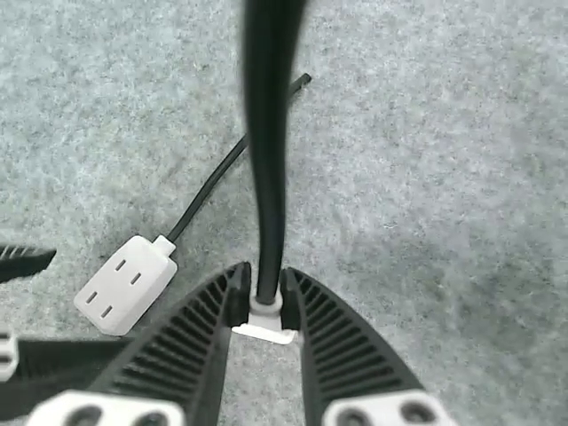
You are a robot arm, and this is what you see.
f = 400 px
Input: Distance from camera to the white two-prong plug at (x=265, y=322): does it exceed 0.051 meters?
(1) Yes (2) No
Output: (1) Yes
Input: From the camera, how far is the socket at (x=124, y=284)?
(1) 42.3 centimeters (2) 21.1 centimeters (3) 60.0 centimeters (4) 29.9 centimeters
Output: (2) 21.1 centimeters
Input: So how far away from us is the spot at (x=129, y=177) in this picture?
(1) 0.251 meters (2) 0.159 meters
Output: (1) 0.251 meters
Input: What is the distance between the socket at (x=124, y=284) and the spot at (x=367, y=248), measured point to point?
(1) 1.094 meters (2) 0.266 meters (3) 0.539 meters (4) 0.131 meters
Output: (4) 0.131 meters
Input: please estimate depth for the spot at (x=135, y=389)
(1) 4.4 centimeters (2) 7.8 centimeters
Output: (2) 7.8 centimeters
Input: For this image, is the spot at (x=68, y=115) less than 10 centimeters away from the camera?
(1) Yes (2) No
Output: (2) No
